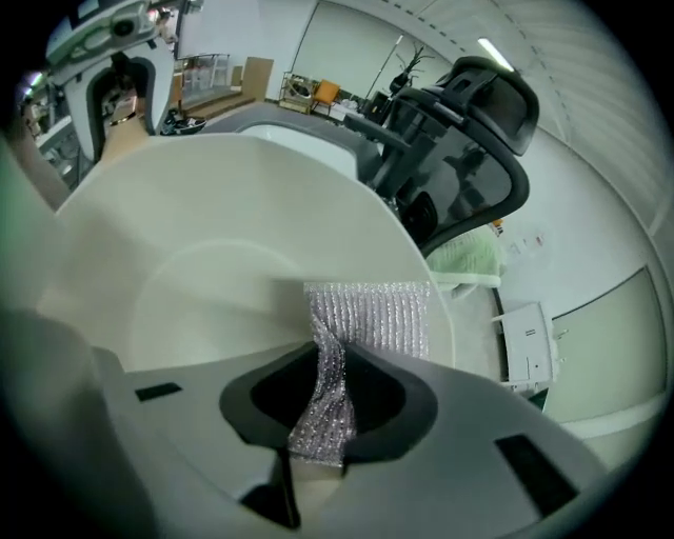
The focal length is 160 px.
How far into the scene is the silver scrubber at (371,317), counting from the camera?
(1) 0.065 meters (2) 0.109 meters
(2) 0.109 meters
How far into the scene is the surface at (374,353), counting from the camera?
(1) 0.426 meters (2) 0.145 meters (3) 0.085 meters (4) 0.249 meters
(3) 0.085 meters
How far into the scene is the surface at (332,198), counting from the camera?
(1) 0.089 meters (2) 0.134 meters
(2) 0.134 meters
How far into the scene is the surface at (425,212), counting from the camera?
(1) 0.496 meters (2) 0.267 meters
(1) 0.496 meters
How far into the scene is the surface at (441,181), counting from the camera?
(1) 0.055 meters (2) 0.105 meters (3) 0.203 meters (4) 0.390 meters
(4) 0.390 meters
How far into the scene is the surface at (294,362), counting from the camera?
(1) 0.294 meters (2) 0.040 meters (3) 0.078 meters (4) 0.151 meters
(3) 0.078 meters
